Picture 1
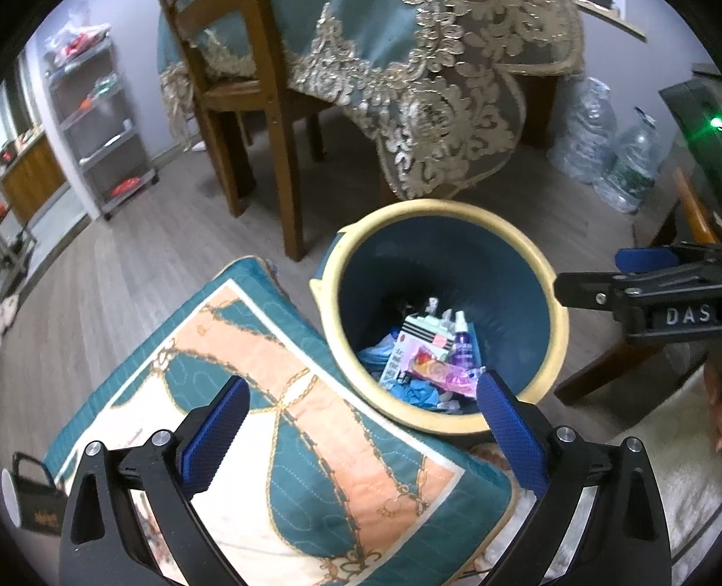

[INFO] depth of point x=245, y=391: 10 cm
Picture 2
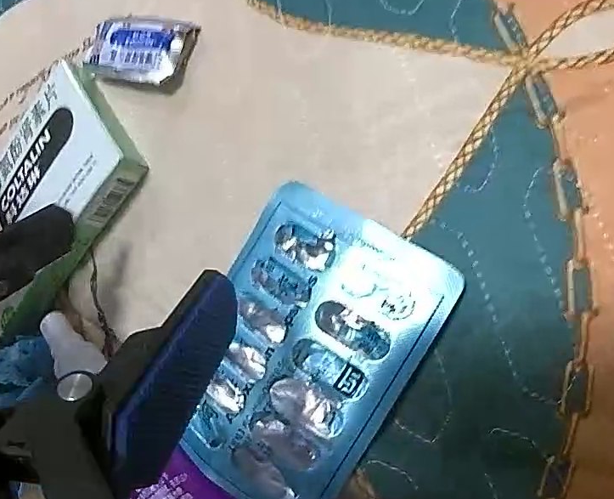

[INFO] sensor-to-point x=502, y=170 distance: 14 cm
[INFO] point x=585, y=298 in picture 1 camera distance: 11 cm
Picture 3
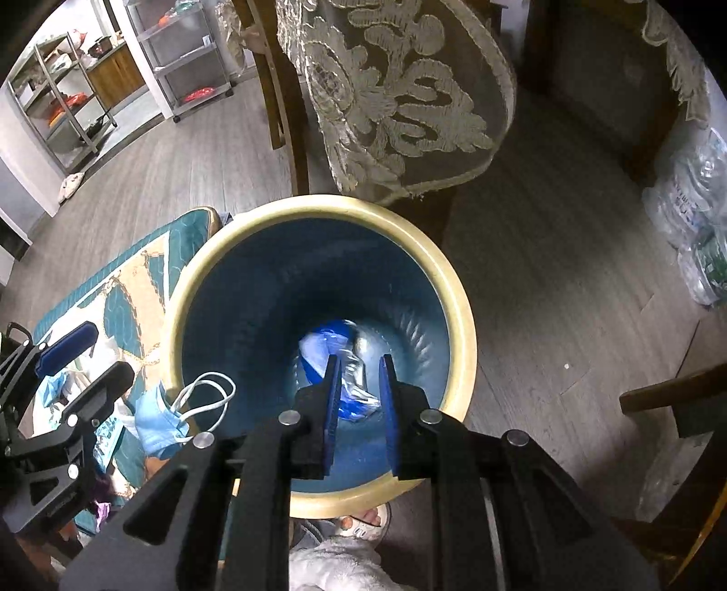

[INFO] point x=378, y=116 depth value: 14 cm
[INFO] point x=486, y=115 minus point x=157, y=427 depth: -5 cm
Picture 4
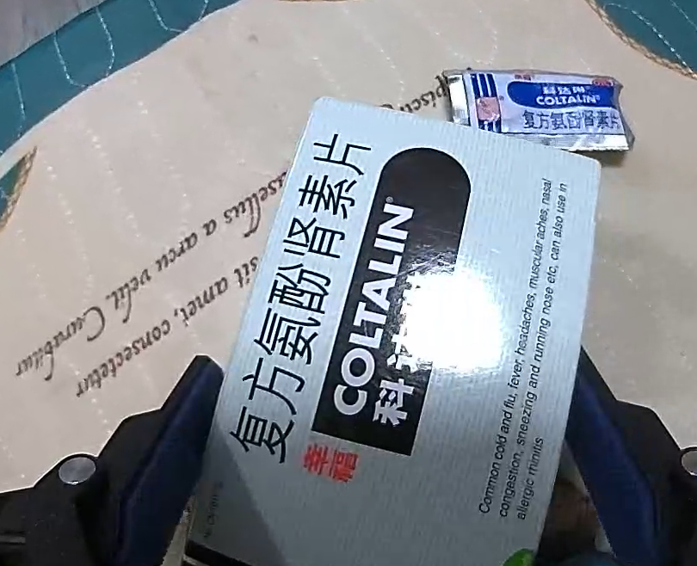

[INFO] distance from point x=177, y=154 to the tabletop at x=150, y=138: 1 cm
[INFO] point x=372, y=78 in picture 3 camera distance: 11 cm
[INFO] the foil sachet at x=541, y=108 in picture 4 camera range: 14 cm
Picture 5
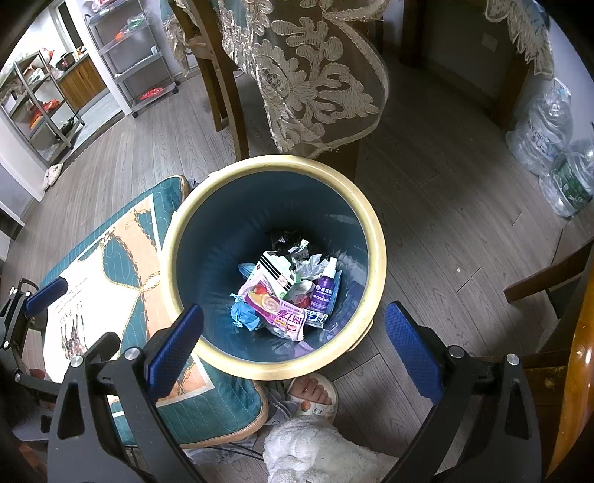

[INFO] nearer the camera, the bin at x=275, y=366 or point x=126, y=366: point x=126, y=366
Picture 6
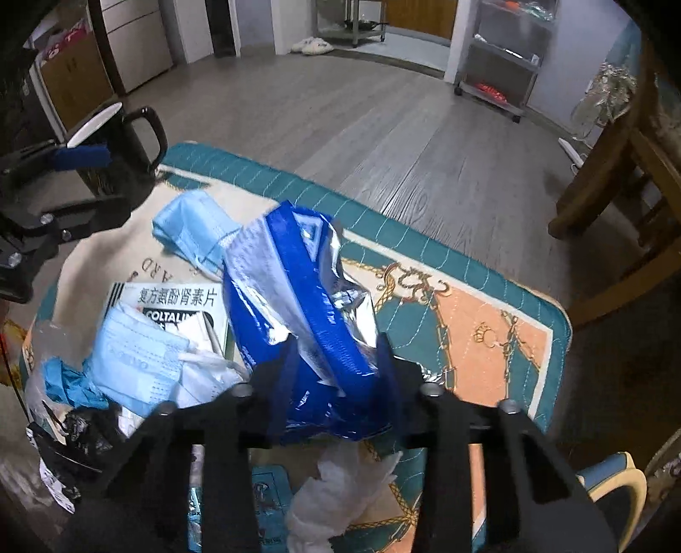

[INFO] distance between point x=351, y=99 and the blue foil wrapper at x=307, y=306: 96 cm
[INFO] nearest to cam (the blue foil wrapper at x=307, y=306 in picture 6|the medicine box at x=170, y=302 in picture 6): the blue foil wrapper
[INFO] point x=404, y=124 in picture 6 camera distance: 71 cm
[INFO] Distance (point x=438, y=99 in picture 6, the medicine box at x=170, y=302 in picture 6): 117 cm
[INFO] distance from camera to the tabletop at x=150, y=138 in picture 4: 15 cm
